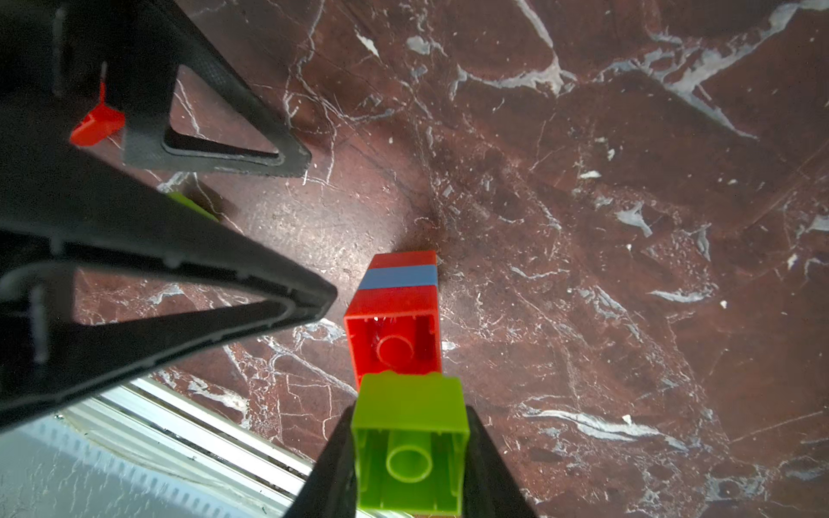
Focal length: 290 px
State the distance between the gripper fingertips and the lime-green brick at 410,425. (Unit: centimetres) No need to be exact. About 2 centimeters.
